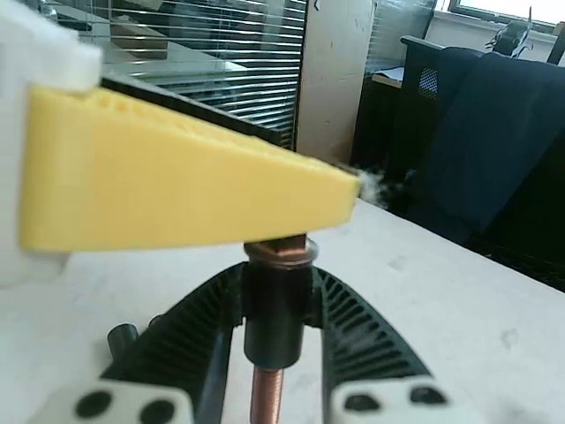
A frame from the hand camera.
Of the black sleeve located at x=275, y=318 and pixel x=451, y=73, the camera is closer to the black sleeve located at x=275, y=318.
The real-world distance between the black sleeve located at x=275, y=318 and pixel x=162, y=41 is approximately 97.4 centimeters.
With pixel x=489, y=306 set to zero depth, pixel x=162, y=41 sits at 56.9 centimeters.
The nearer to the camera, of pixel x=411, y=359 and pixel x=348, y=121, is pixel x=411, y=359.
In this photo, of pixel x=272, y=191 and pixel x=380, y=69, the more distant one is pixel x=380, y=69.
